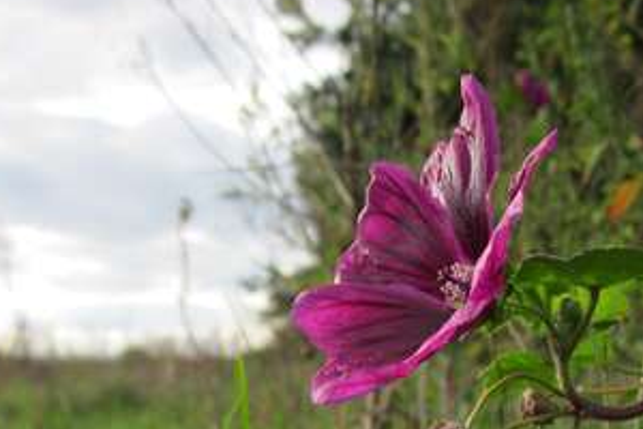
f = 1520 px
Operator: From the purple flower at x=419, y=260, how far is the green leaf at x=599, y=267, in cm?
Robot: 4.4 centimetres
Operator: Say the depth of the spot at x=348, y=294. Answer in cm.
Robot: 22.6 centimetres
Operator: How far away does the green leaf at x=599, y=267 sit from the point where this was shot, in cm?
Robot: 20.0 centimetres
